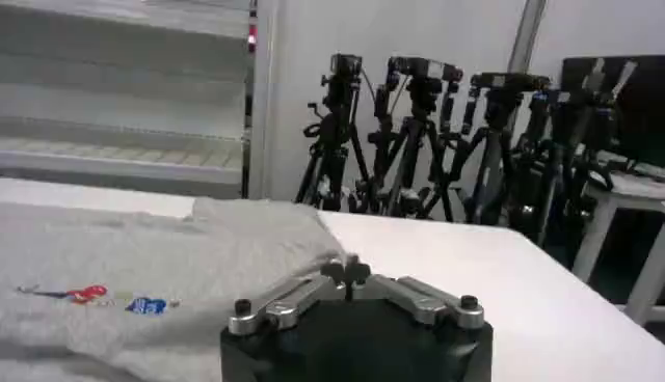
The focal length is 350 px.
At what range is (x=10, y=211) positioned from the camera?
42.7 cm

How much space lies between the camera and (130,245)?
39.0 centimetres

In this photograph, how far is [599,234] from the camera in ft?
3.801

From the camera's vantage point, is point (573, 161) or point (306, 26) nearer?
point (573, 161)

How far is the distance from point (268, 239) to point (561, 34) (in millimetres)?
1714

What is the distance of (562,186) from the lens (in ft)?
3.751

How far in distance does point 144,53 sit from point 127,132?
0.267m

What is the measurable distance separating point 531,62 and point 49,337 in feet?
6.030

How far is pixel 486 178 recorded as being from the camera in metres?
1.095

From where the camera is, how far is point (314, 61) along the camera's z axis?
136.8 centimetres

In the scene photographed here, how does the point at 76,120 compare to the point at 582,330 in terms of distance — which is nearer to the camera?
the point at 582,330

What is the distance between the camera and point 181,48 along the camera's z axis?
3.713 feet

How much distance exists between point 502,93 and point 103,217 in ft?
3.609

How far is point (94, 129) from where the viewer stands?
113.5 centimetres

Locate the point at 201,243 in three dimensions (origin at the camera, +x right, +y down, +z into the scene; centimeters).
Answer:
(-16.3, 5.5, 41.3)

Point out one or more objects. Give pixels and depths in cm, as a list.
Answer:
- shirt [156, 260]: 36.8 cm

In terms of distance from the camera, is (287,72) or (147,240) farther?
(287,72)

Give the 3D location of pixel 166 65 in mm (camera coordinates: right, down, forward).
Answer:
(-569, -441, 1143)
